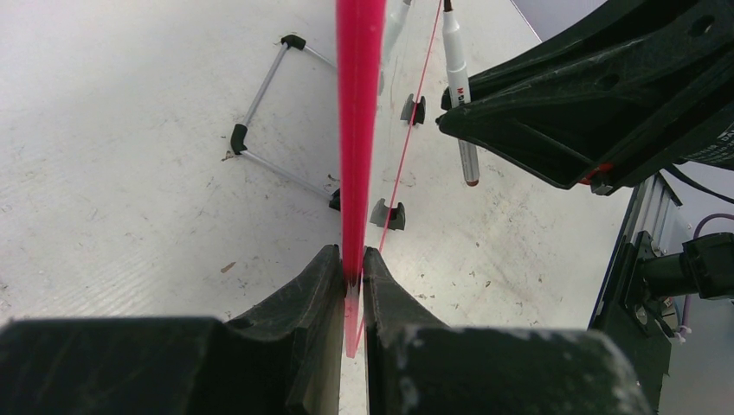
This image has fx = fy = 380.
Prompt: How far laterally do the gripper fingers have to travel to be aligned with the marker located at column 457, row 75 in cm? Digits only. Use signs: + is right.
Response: 5.1

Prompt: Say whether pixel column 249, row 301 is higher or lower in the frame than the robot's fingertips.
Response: lower

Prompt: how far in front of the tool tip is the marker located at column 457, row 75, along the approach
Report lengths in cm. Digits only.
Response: 9.2

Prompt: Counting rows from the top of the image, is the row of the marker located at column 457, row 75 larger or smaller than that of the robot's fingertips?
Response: smaller

